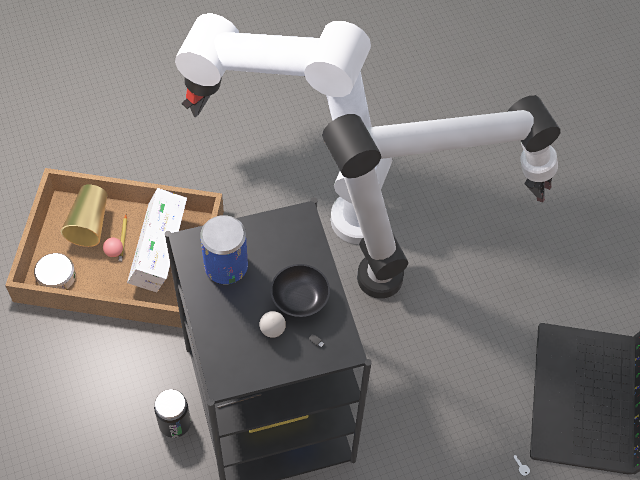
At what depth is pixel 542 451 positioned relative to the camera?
7.370 ft

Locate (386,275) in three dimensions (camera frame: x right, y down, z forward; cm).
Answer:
(13.9, 7.4, 234.6)

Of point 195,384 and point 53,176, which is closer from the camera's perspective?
point 195,384

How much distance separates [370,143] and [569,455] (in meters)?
0.799

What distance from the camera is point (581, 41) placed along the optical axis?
2805 millimetres

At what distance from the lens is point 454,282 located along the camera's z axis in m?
2.450

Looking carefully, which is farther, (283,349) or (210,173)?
(210,173)

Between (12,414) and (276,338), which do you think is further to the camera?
(12,414)

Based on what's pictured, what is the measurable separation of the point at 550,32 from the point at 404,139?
3.304ft

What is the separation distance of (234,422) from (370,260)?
0.544 m

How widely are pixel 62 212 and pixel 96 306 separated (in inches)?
10.96

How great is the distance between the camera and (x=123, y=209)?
2519 millimetres

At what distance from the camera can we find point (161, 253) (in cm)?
234.6

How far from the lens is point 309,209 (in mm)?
1971

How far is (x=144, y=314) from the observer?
2.350 meters

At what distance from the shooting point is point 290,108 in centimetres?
267.7

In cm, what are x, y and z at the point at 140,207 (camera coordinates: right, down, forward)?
(-40.5, -7.3, 252.3)
